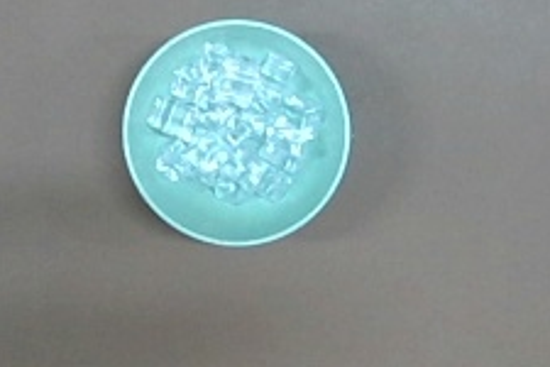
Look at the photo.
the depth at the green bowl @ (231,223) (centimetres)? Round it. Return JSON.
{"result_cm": 59}
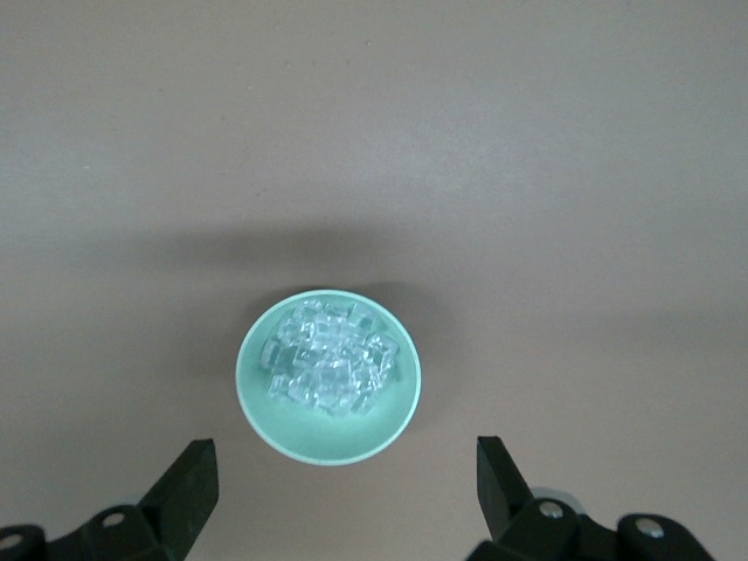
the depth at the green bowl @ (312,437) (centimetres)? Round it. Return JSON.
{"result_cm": 36}
